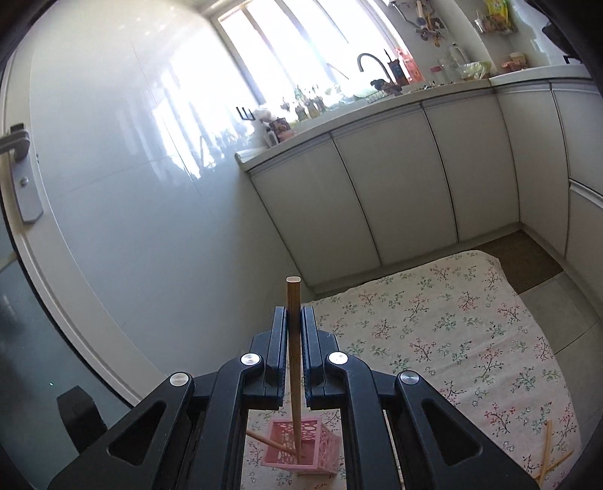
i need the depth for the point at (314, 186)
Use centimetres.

That's 94.9cm.

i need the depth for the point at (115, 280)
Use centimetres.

That's 37.6cm.

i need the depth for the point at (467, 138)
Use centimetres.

That's 66.6cm.

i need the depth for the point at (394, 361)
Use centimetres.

That's 37.7cm.

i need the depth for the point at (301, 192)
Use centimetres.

That's 97.5cm.

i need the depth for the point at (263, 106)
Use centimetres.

That's 134.6cm.

